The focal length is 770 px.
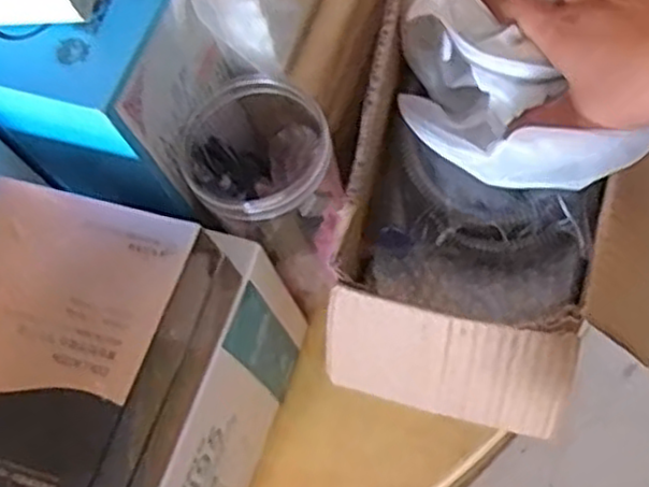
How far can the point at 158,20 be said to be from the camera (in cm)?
32.3

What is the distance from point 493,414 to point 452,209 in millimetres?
113

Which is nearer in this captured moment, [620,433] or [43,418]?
[43,418]

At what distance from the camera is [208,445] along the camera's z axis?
36.0 cm

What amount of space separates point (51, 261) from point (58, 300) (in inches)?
0.67

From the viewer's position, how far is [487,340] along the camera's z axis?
0.36 m

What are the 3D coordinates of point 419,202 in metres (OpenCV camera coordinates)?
(0.054, -0.023, 0.431)

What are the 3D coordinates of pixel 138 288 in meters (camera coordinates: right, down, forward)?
(-0.071, 0.017, 0.306)

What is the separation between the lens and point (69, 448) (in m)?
0.28

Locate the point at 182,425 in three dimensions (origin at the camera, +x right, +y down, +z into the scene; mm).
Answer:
(-60, 77, 334)

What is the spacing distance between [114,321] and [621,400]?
39.4cm

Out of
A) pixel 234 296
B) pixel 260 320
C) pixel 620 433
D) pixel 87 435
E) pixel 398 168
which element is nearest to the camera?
pixel 87 435

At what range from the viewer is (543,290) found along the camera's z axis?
412 mm

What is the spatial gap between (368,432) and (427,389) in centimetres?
7.0

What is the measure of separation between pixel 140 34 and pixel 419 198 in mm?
179

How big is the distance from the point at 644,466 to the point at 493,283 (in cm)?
22.5

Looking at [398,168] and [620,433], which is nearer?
[398,168]

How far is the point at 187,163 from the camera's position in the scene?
367 mm

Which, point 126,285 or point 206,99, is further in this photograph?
point 206,99

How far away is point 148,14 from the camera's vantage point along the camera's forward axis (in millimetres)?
320

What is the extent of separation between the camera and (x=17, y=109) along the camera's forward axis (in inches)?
13.24

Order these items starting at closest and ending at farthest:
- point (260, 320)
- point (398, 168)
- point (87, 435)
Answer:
point (87, 435)
point (260, 320)
point (398, 168)

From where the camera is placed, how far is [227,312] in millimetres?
349
